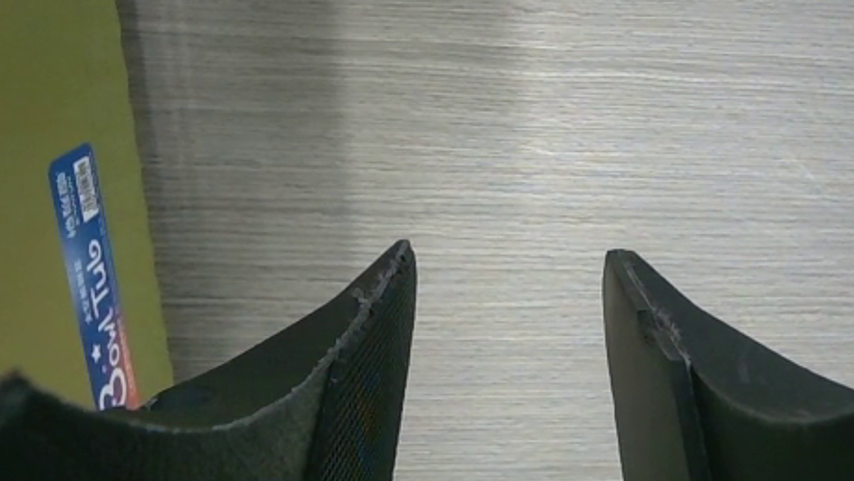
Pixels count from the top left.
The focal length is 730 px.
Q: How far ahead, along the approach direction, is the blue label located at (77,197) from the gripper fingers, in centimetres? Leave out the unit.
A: 4.6
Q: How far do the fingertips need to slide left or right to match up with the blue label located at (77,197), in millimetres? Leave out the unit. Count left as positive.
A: 126
